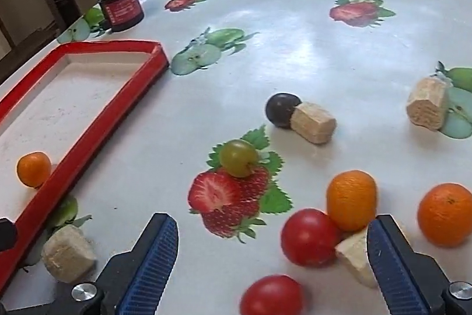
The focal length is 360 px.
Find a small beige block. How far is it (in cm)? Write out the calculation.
Pixel: (311, 121)
Edge pixels: (293, 113), (332, 133)
Size in the image = sqrt((332 - 293)^2 + (133 - 113)^2) = 44 px
Actual size: about 3.1 cm
Depth = focal length * actual size / size in the image = 360 * 3.1 / 44 = 25.4 cm
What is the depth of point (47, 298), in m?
0.20
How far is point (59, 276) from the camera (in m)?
0.19
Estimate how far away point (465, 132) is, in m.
0.24
